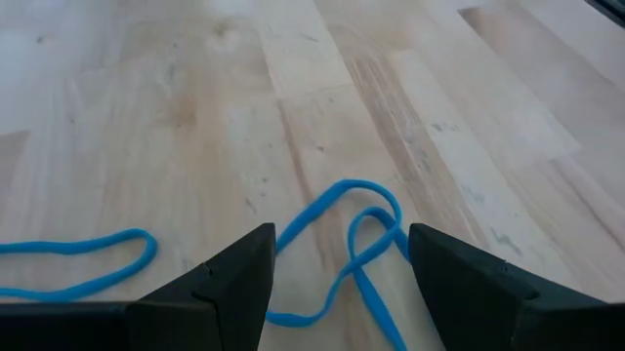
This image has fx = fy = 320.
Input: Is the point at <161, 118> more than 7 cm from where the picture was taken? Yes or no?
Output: yes
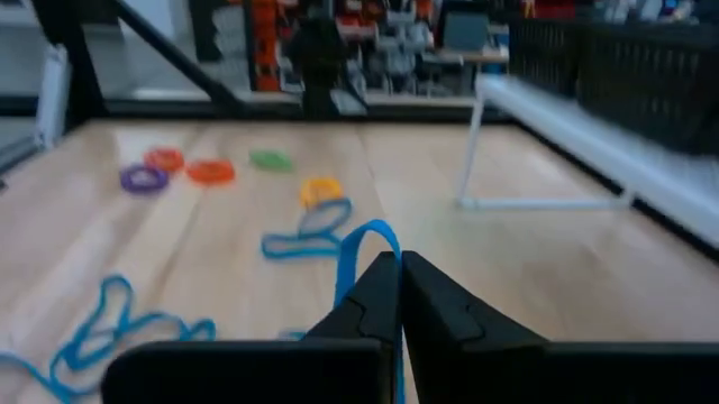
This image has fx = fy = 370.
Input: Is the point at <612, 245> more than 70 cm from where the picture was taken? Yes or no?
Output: no
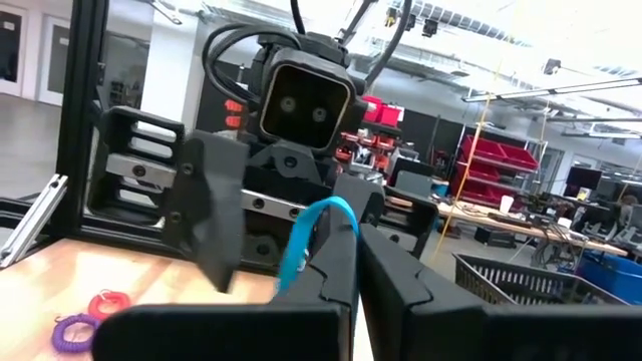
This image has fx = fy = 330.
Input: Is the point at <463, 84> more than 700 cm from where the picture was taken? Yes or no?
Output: no
